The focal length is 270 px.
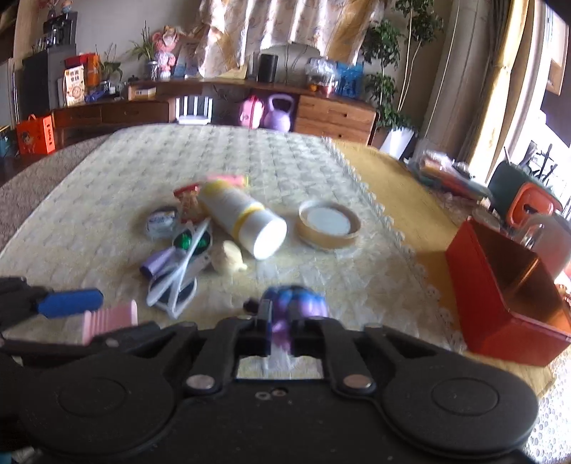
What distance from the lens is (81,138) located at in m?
1.588

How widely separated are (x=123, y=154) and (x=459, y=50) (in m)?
1.912

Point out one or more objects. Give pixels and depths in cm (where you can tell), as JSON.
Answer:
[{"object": "round lid", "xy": [328, 225], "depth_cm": 30.3}, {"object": "red open box", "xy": [499, 285]}]

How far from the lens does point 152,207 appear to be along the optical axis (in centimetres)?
30.9

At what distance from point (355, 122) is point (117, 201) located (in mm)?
1570

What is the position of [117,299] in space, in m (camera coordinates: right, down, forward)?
(-0.143, 0.050, 0.199)

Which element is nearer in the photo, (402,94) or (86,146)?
(86,146)

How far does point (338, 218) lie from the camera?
31.4 centimetres

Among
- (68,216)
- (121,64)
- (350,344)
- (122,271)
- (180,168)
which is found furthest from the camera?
(121,64)

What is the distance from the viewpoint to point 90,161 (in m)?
0.391

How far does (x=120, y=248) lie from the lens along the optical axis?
0.809 ft

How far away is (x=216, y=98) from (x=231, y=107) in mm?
139

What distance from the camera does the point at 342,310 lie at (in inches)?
9.19

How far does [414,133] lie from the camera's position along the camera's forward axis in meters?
1.594

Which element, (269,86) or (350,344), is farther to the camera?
(269,86)

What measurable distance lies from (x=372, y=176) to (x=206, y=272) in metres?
0.396

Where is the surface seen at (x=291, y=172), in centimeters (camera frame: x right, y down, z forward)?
(2.0, -12.0, 44.1)

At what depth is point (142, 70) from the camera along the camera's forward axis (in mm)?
1497
